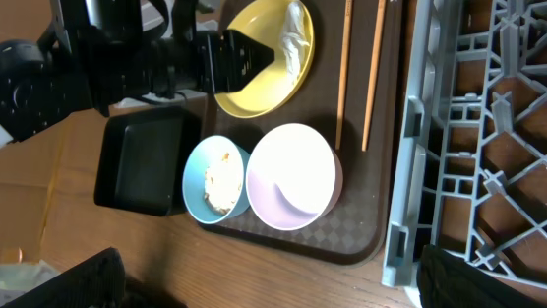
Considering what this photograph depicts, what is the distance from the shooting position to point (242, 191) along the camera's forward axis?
406 millimetres

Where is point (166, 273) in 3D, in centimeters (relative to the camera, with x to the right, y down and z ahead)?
(-17.8, 19.9, 52.5)

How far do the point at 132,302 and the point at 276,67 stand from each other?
0.443 metres

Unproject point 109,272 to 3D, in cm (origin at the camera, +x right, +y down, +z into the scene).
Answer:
(-4.6, 3.3, 8.8)

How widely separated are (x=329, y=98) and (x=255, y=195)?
0.148m

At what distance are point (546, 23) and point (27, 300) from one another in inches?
14.33

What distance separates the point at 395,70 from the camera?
348 mm

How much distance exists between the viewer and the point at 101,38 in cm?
26.8

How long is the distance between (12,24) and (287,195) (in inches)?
35.48

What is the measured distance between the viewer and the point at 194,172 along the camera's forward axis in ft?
1.562

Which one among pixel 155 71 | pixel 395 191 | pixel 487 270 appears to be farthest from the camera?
pixel 155 71

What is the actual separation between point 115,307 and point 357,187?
29.5 centimetres

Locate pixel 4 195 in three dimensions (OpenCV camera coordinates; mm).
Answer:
(-697, 107, 799)

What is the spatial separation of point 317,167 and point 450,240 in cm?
15.1

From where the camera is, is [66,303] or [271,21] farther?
[271,21]

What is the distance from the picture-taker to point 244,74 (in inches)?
13.94

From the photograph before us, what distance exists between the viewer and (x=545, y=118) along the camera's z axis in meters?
0.266

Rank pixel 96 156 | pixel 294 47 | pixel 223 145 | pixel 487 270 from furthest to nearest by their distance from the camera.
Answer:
pixel 96 156 → pixel 223 145 → pixel 294 47 → pixel 487 270

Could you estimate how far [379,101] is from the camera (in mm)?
353

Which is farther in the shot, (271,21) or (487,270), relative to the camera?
(271,21)

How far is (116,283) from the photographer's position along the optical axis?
0.092 m

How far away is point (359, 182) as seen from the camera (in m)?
0.351

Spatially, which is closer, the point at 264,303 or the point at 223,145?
the point at 264,303
